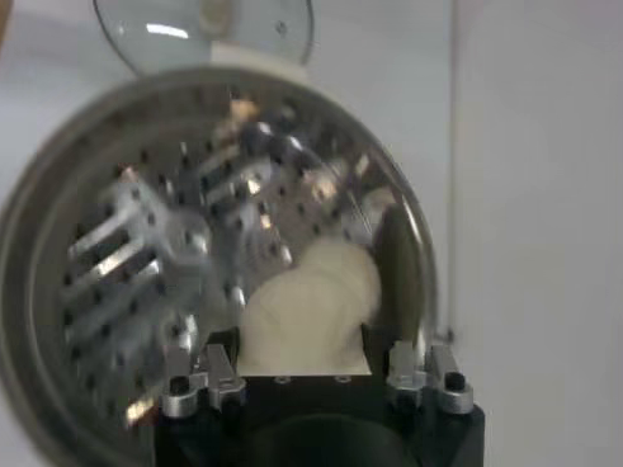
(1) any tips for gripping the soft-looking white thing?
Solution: Grip it gently, don't squash it.
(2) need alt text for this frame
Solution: Robot gripper over a perforated metal pan with pale bun-like items inside.
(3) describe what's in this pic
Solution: A wrist camera looks down past a black gripper at pale, rounded, bun-like items in a shiny perforated metal steamer pan, with a glass lid partly visible on the white surface behind it.
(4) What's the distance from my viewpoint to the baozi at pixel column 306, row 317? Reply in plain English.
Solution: The baozi at pixel column 306, row 317 sits 9.1 inches from the camera.
